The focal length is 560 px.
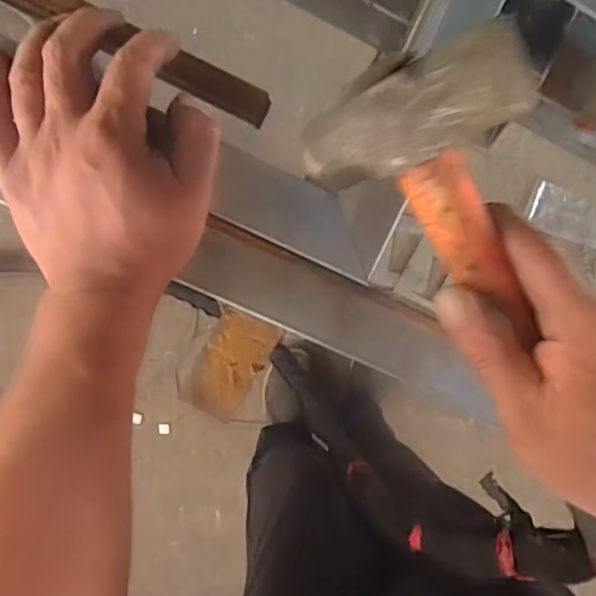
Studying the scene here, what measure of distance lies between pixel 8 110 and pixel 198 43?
2.803 ft

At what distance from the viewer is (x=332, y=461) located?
79.2 cm

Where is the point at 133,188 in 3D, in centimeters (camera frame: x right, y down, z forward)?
(-7.9, -5.3, 27.6)

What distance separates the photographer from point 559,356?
0.233 m

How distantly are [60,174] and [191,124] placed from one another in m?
0.070

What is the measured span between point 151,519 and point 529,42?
46.94 inches

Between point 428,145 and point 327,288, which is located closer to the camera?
point 428,145

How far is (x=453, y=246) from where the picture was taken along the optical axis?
25.1cm

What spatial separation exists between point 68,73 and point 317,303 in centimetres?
18.0

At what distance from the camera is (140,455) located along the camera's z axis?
1200 mm

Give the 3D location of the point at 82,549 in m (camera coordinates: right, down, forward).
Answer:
(-0.089, 0.104, 0.235)

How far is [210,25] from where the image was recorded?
1039 millimetres

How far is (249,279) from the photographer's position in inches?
13.39

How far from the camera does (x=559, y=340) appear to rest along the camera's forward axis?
234 millimetres

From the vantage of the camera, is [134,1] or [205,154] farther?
[134,1]

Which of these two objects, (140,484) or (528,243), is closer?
(528,243)

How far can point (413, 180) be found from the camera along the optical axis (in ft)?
0.806

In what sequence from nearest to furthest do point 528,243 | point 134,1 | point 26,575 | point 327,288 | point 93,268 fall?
point 26,575 → point 528,243 → point 93,268 → point 327,288 → point 134,1

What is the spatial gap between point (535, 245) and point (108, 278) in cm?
20.0

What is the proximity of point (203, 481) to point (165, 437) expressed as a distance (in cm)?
13.0

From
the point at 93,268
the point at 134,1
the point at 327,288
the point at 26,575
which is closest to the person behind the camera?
the point at 26,575

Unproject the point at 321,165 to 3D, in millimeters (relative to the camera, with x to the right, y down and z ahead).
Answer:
(11, -61, 257)

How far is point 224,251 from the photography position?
1.096 feet
